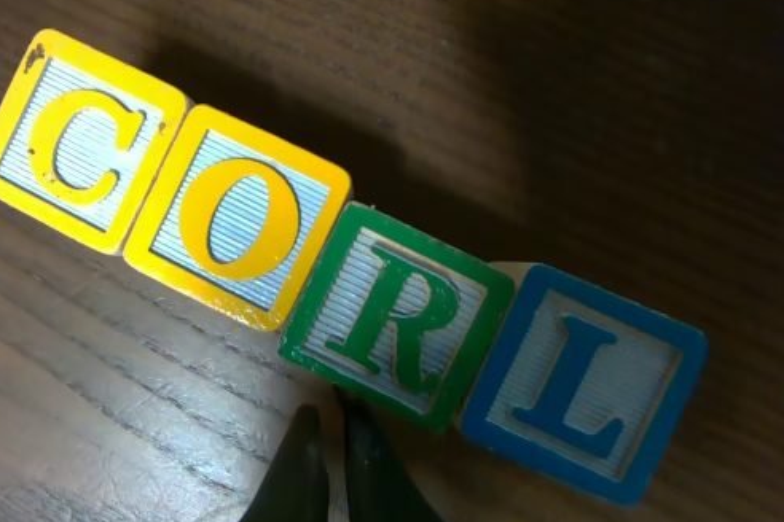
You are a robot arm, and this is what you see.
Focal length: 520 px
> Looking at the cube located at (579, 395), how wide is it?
2.9 cm
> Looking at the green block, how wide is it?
3.0 cm
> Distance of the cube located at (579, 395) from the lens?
7.9 cm
